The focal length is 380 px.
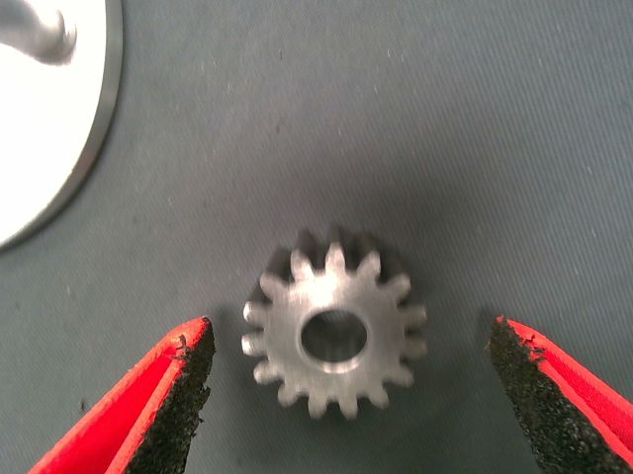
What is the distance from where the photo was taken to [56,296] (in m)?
0.112

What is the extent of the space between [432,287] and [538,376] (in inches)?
1.51

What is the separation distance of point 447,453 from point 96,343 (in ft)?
0.380

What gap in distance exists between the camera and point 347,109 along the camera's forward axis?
100mm

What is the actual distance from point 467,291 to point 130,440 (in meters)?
0.090

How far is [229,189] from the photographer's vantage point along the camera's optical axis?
105 millimetres

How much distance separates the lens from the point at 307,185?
0.104m

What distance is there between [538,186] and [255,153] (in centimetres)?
7.7

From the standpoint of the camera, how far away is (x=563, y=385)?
7.0cm

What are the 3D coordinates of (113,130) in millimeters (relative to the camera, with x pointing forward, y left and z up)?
(101, 55, 30)

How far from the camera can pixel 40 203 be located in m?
0.099

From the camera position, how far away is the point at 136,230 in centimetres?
10.7

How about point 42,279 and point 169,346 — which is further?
point 42,279

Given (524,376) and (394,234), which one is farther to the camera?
(394,234)

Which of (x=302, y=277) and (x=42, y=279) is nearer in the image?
(x=302, y=277)

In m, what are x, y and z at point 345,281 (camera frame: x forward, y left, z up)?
(0.084, -0.006, -0.008)

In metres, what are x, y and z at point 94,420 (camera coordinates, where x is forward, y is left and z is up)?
(0.062, 0.037, -0.029)

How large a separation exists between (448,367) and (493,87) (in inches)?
3.16

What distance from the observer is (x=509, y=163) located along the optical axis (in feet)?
0.335

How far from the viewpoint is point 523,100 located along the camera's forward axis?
9.8 centimetres

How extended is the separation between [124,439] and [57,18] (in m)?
0.093
